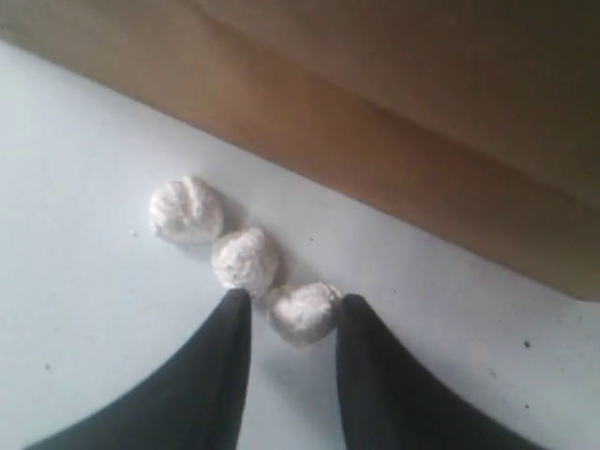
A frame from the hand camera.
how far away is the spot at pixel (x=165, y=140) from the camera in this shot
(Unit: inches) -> 5.2 in.
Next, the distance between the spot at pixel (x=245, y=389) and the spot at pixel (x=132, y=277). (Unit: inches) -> 1.8 in.
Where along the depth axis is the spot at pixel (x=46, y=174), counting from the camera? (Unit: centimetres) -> 12.6 cm.
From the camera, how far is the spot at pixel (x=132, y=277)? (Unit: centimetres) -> 12.7 cm.
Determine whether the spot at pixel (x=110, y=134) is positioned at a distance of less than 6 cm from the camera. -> No.
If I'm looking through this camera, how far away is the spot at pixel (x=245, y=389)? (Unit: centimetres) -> 10.6 cm.
